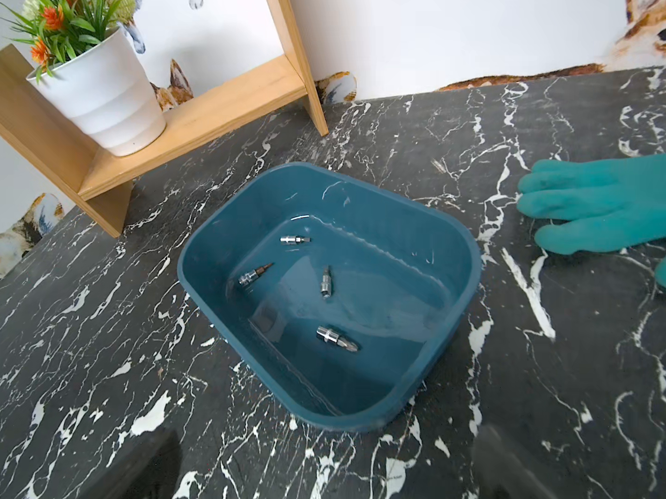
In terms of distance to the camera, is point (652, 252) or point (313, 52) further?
point (313, 52)

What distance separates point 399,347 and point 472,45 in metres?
0.413

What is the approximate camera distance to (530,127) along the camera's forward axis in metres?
0.361

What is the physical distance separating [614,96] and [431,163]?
20.2 centimetres

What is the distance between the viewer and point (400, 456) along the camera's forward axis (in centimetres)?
20.3

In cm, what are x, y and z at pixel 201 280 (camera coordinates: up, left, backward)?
(-2.9, 12.8, -30.0)

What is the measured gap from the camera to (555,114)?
0.362 m

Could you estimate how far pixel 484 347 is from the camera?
23.0cm

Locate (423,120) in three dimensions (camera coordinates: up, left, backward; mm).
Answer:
(162, -121, -432)

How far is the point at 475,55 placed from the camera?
0.451 meters

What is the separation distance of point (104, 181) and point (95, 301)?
0.522ft

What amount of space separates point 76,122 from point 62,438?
0.371 metres

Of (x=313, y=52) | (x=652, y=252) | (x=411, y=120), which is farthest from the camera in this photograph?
(x=313, y=52)

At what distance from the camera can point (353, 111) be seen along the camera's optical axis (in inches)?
19.80

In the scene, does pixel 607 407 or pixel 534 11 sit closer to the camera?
pixel 607 407

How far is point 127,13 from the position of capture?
0.445m

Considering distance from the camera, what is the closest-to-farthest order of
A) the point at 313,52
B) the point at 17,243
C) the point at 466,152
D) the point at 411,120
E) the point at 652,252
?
the point at 652,252, the point at 466,152, the point at 411,120, the point at 313,52, the point at 17,243

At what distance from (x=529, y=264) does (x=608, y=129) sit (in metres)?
0.184

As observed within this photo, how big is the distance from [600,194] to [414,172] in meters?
0.171

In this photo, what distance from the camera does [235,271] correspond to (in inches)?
13.46

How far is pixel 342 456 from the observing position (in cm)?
21.3

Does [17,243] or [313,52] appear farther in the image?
[17,243]

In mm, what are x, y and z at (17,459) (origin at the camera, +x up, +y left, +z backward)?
(-190, 305, -287)
